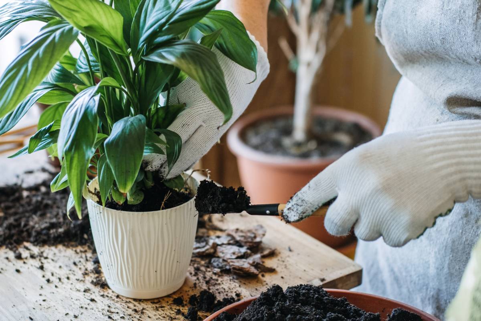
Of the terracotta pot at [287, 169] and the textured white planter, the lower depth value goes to the textured white planter.
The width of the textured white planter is 0.112 m.
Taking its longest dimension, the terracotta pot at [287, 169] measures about 0.315 m.
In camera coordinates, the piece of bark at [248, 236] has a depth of 0.968 m.
